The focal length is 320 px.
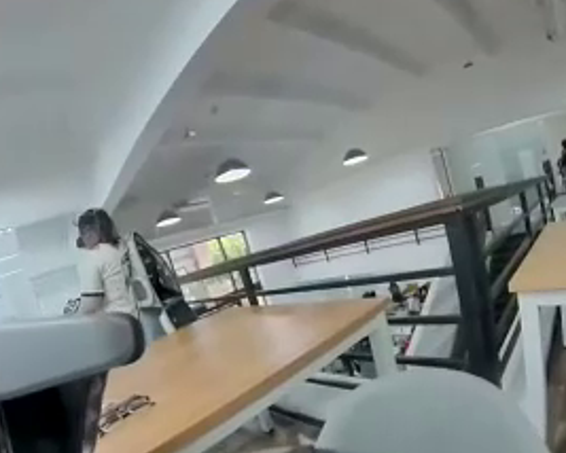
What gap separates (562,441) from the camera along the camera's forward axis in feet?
2.665

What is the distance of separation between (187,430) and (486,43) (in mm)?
8007

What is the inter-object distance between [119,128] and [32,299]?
3.417 metres

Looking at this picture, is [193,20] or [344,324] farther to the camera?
[193,20]

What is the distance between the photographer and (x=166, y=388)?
81.2 cm

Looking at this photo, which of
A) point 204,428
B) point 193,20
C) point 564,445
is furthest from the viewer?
point 193,20

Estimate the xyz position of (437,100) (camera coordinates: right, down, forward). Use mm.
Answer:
(3617, -3196, 7219)

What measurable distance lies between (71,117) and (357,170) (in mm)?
6789

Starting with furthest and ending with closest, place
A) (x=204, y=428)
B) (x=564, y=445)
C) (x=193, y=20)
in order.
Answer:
(x=193, y=20), (x=564, y=445), (x=204, y=428)

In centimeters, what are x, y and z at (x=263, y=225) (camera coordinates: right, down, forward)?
(-51.3, -3.5, 864.2)

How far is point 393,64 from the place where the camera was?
6.325 m

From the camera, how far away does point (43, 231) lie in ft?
16.911

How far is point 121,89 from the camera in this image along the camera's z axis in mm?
3299

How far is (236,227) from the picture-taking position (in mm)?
8476

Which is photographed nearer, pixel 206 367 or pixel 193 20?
pixel 206 367

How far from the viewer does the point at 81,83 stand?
4.356 metres

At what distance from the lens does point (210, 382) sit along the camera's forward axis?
763 mm

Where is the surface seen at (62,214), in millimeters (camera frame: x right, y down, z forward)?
(-3812, -337, 5186)

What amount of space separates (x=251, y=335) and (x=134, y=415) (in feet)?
1.744

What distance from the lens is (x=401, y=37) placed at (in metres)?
5.362

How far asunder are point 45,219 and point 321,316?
5757mm

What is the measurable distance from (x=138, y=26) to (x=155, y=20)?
1.266ft
